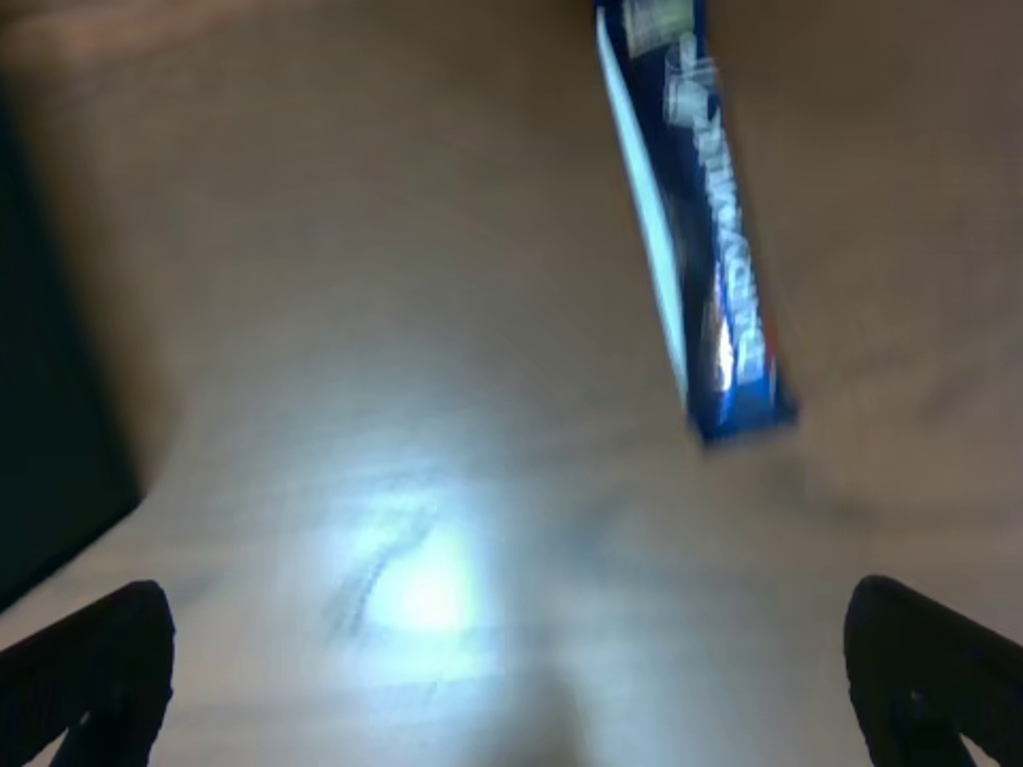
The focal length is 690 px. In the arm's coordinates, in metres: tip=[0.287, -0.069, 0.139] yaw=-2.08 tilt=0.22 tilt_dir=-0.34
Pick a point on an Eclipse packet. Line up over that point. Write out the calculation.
Eclipse packet: at (725, 412)
Going straight down, the gripper lands at: (517, 393)
Error right in the picture ≈ 0.065 m
Error up in the picture ≈ 0.000 m
Picture right, in the arm's axes = (cos(yaw), sin(yaw)) = (cos(-2.08), sin(-2.08)) = (-0.487, -0.873)
Picture up, in the arm's axes = (-sin(yaw), cos(yaw)) = (0.873, -0.487)
Move = error right · picture right + error up · picture up = 0.065 · (-0.487, -0.873) + 0.000 · (0.873, -0.487) = (-0.032, -0.057) m
Goal = tip + move = (0.287, -0.069) + (-0.032, -0.057) = (0.255, -0.126) m
Length of the move = √((-0.032)² + (-0.057)²) = 0.065 m
Lined up already (within 0.02 m)? 0.065 ≥ 0.02, so no
